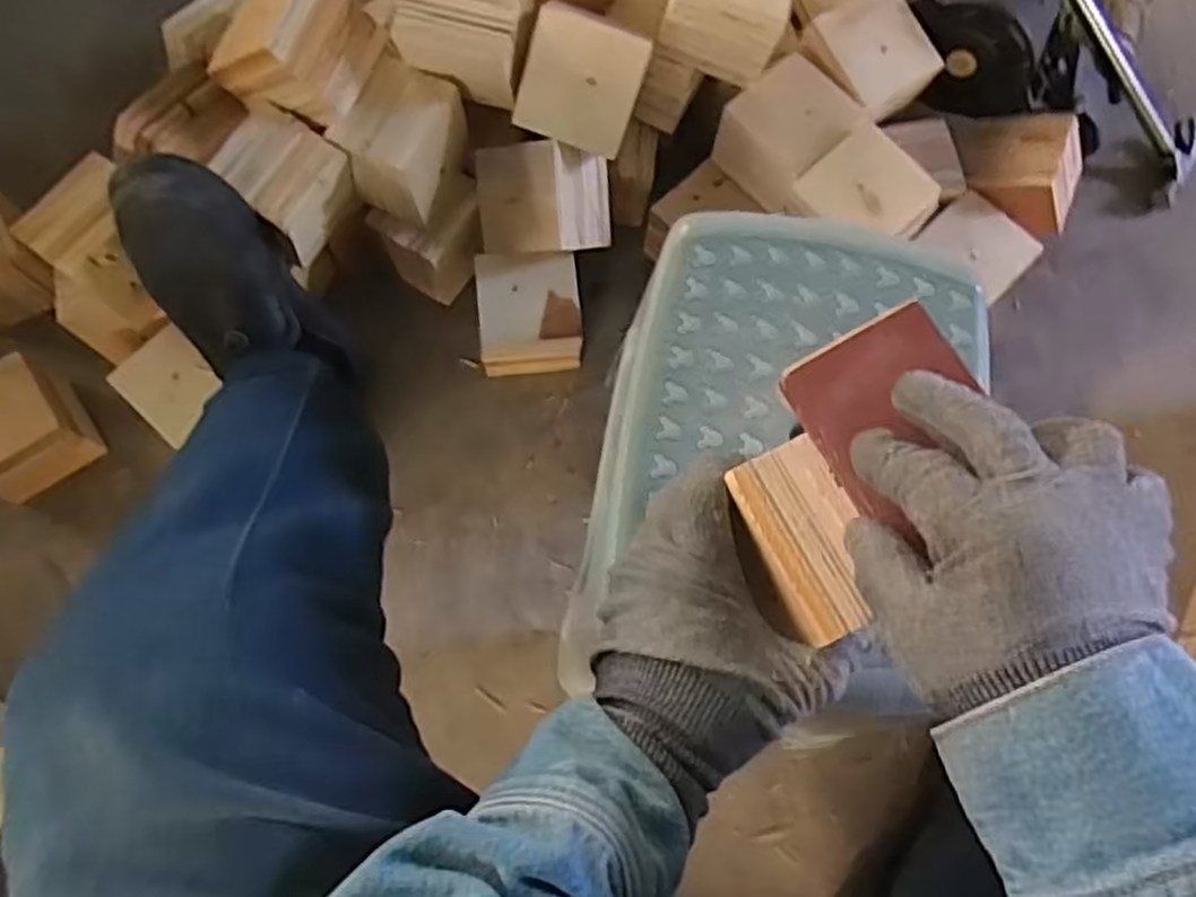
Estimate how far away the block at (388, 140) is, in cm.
75.0
